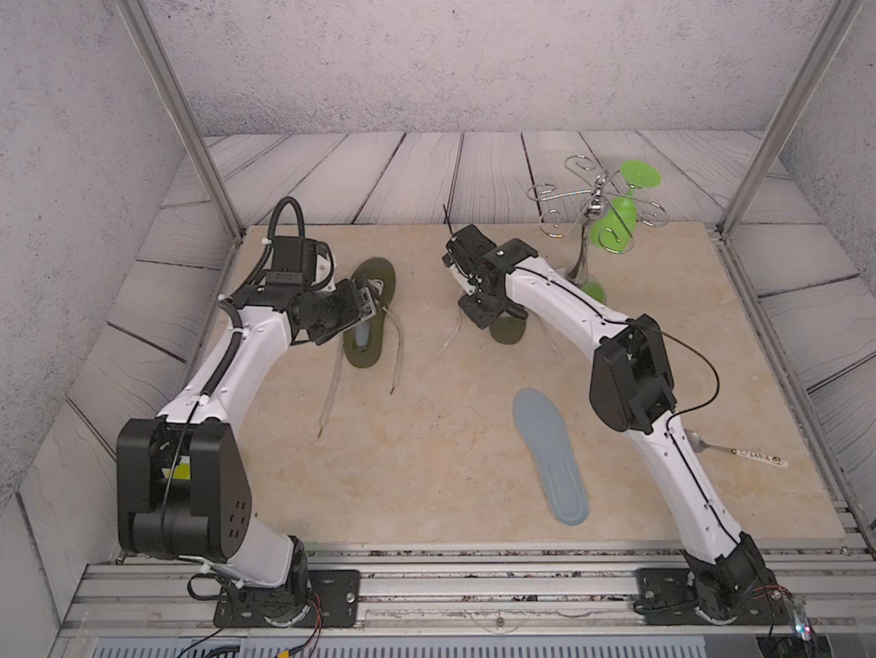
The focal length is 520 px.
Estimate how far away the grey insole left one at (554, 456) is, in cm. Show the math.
Endpoints: (528, 388), (580, 523)
Actual size ≈ 23.8 cm
Size in the image = sqrt((580 - 528)^2 + (523 - 388)^2) = 145 px
Depth = focal length * actual size / size in the image = 520 * 23.8 / 145 = 85.4 cm
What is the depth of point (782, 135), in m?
1.05
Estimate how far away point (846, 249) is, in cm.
90.5
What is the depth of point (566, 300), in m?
0.68
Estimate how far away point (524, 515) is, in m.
0.83
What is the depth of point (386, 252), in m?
1.20
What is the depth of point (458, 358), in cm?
101.2
